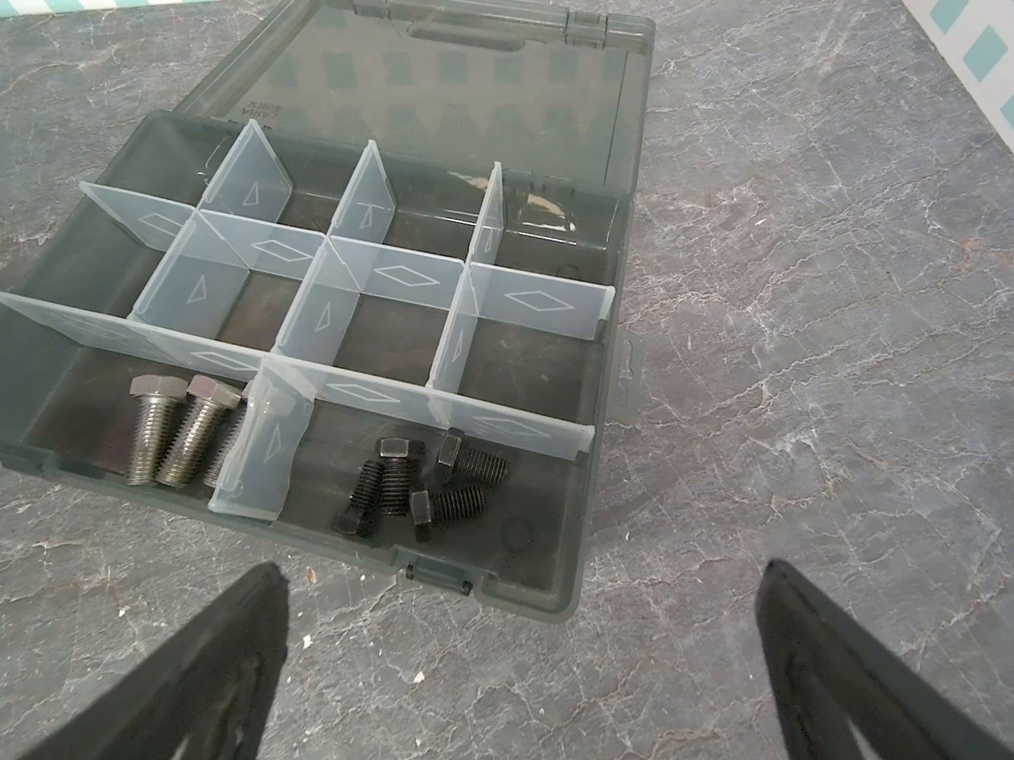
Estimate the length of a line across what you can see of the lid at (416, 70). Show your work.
Actual size ≈ 30.5 cm
Edge pixels: (241, 42), (643, 107)
Size in pixels = √((643 - 241)² + (107 - 42)²) = 407 px
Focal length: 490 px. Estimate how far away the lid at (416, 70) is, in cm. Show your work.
Depth = focal length × actual size / size in pixels = 490 × 30.5 / 407 = 36.7 cm
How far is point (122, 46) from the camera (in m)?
0.405
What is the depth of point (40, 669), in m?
0.215
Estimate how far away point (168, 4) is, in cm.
43.0
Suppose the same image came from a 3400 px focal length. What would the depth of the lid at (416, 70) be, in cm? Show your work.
Depth = focal length × actual size / size in pixels = 3400 × 30.5 / 407 = 254.8 cm
